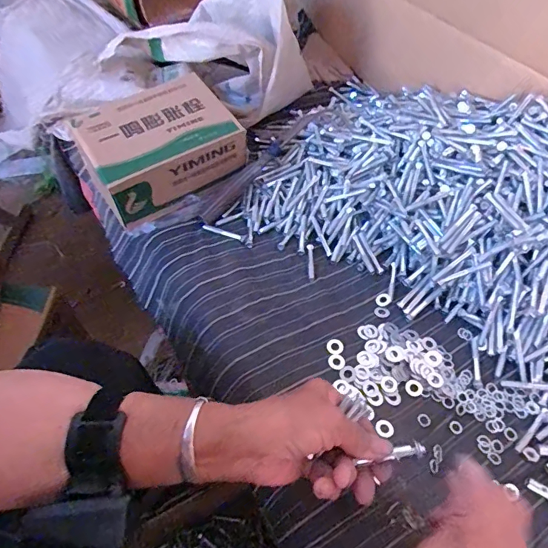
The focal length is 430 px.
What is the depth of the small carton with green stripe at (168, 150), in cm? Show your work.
Edges: (91, 180), (229, 111)
Real size ≈ 19.8 cm
Apparent size = sqrt((229 - 91)^2 + (180 - 111)^2) = 154 px
Distance = focal length * real size / apparent size = 430 * 19.8 / 154 = 55.3 cm
